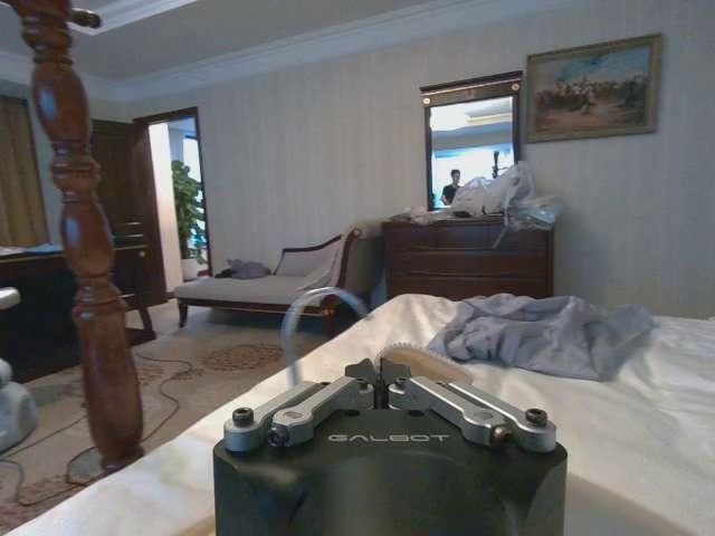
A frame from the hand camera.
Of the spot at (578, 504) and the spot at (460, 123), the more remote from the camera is the spot at (460, 123).
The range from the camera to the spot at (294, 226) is 4.2 m.
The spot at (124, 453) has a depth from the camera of 0.8 m.
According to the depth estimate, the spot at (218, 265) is 4.6 m from the camera.
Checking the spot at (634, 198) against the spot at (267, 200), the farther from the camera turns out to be the spot at (267, 200).
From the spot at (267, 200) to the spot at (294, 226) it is 0.4 m.
